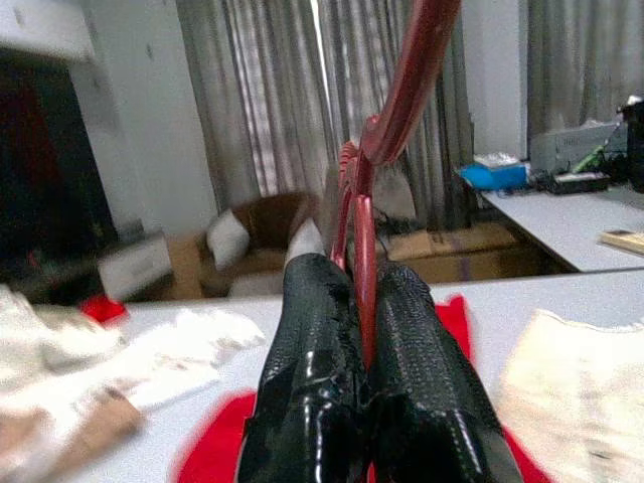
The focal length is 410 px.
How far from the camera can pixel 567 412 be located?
350 mm

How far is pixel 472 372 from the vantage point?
0.06 m

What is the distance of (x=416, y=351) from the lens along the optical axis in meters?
0.06

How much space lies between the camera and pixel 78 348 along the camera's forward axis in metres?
0.64

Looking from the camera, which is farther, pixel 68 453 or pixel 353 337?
pixel 68 453

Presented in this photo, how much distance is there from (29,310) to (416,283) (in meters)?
0.84

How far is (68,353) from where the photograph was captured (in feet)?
2.05

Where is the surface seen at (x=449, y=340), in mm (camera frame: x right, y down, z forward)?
(21, 16, 66)

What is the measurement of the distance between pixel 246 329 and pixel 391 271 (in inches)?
23.33

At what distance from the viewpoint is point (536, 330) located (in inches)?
19.09

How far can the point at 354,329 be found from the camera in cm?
6.9

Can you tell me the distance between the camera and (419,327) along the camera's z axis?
6.7 cm

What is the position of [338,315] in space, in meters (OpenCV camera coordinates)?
(0.003, 0.013, 0.069)

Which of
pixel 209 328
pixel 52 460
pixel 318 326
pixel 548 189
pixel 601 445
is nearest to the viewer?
pixel 318 326

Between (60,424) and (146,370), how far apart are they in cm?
12.9

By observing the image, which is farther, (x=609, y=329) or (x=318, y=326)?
(x=609, y=329)

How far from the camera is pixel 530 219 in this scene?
39.38 inches

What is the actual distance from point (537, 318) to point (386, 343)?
1.696 ft

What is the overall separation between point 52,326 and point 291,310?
2.572 feet

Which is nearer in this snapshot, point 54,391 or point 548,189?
point 54,391

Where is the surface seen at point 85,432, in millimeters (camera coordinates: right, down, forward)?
(-243, 201, 433)

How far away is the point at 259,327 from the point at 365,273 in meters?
0.61

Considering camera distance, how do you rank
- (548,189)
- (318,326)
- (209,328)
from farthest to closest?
(548,189) > (209,328) > (318,326)
